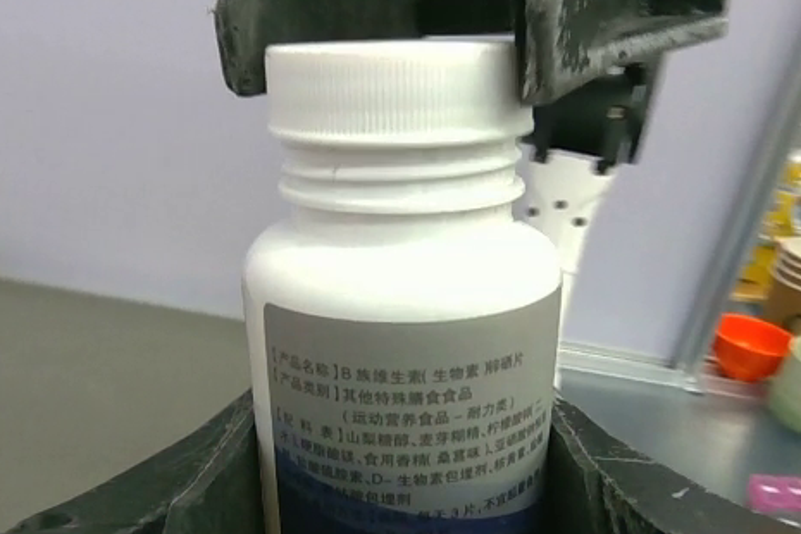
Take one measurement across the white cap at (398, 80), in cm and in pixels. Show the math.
True span: about 1.2 cm
Opposite edges: (397, 42), (400, 145)
Span in the image = sqrt((400 - 397)^2 + (145 - 42)^2) = 103 px
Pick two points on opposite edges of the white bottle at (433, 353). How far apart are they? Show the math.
True span: about 4.5 cm
Opposite edges: (250, 353), (553, 353)
Span in the image = 553 - 250 = 303 px
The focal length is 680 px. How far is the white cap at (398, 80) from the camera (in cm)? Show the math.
Distance from the camera = focal length * true span / span in the image = 680 * 1.2 / 103 = 7.9 cm
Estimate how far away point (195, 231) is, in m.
0.871
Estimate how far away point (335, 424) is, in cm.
9.4
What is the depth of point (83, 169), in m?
0.850
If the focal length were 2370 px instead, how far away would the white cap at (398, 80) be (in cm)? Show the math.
Distance from the camera = focal length * true span / span in the image = 2370 * 1.2 / 103 = 27.6 cm
